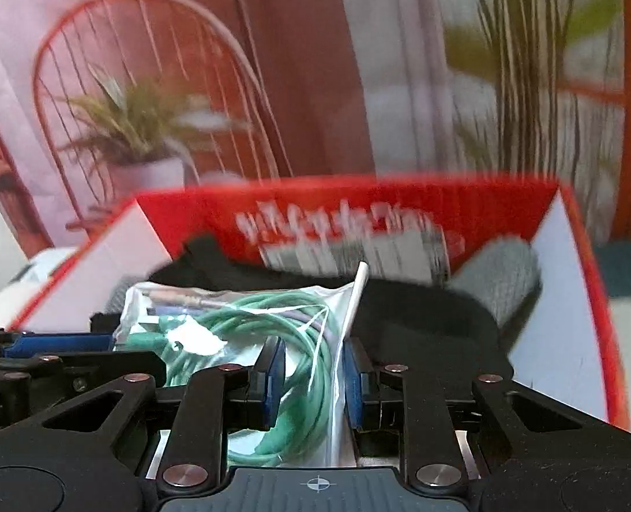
1. Is pixel column 303, row 226 less than 200mm away from where the picture was taken?
Nope.
2. Give the depth of pixel column 2, row 165 relative to the camera. (Unit: mm) Use a full sentence.
The image puts pixel column 2, row 165 at a depth of 693mm.
3. Pixel column 85, row 142 — depth (mm)? Use a full sentence.
The camera sees pixel column 85, row 142 at a depth of 598mm.
4. How far off is pixel column 119, row 266 from pixel column 85, row 142 (mm)? Tell me briefly.
Straight-line distance, pixel column 85, row 142 to pixel column 119, row 266: 414mm.
5. Let me know the depth of pixel column 431, row 410. (Unit: mm) Use a full sentence.
Pixel column 431, row 410 has a depth from the camera of 76mm.
6. Distance of pixel column 592, row 277 from the lens (mm)? Use a full sentence.
The image puts pixel column 592, row 277 at a depth of 154mm.
7. camera to pixel column 52, row 0 distance pls
(Unit: mm) Use a full sentence.
The distance from the camera to pixel column 52, row 0 comes out to 445mm.
8. Any idea how far pixel column 52, row 0 is from pixel column 303, row 226 (mm)? Use a full sentence.
From pixel column 52, row 0 to pixel column 303, row 226 it is 526mm.
